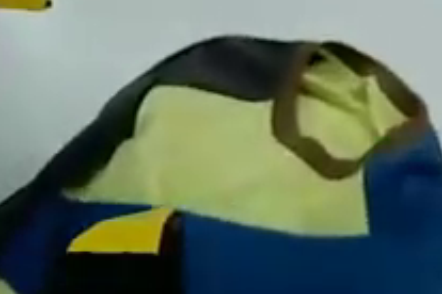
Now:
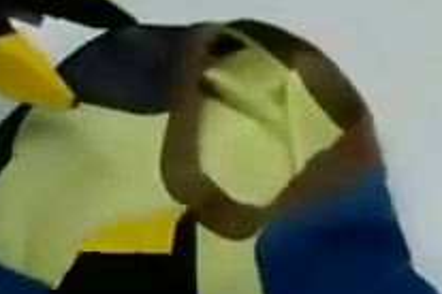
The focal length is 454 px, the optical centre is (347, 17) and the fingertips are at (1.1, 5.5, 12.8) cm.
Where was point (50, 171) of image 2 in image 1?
[180, 137]
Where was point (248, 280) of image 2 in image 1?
[348, 199]
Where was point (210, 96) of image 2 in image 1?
[301, 92]
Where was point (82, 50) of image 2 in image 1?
[189, 51]
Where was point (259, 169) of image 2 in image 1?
[349, 137]
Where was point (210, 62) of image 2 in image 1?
[304, 69]
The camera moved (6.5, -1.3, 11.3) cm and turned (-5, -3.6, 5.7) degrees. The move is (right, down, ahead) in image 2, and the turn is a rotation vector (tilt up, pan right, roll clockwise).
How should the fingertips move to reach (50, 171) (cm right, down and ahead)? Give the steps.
Same point in image 1: (180, 137)
Lens distortion: too large to triangulate
Estimated depth: about 18.9 cm
Right of the camera: about -15.5 cm
Down from the camera: about 8.0 cm
Offset = (right, down, depth) - fingertips = (-15.5, 8.0, 18.9) - (1.1, 5.5, 12.8) = (-16.6, 2.5, 6.1) cm
If I closed now, would that point be between the fingertips? no
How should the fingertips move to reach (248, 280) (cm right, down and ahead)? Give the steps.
Same point in image 1: (348, 199)
Lens distortion: too large to triangulate
Estimated depth: about 14.7 cm
Right of the camera: about -3.7 cm
Down from the camera: about 9.9 cm
Offset = (right, down, depth) - fingertips = (-3.7, 9.9, 14.7) - (1.1, 5.5, 12.8) = (-4.8, 4.4, 1.9) cm
If I closed now, would that point be between the fingertips? no
